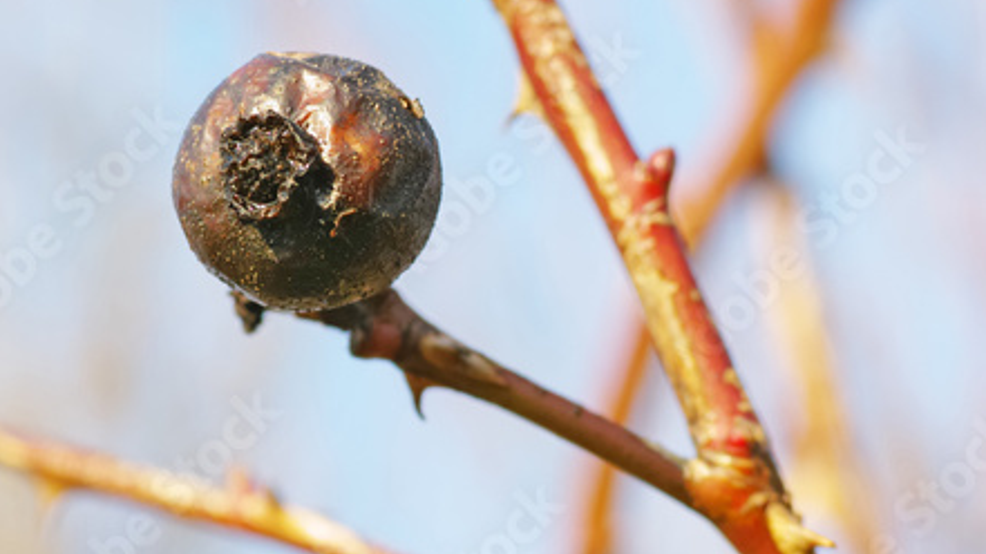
Estimate depth: the thorny branch at (x=157, y=483).
a. 15 cm
b. 8 cm
a. 15 cm

Is the dried fruit at (x=307, y=182) small enough across to fit a 3 cm opening?
a. Yes
b. No
a. Yes

Measure the straight-line distance from the thorny branch at (x=157, y=483) to the dried fruit at (x=307, y=182). Report lengths in cm. Roughly is fine.
4 cm

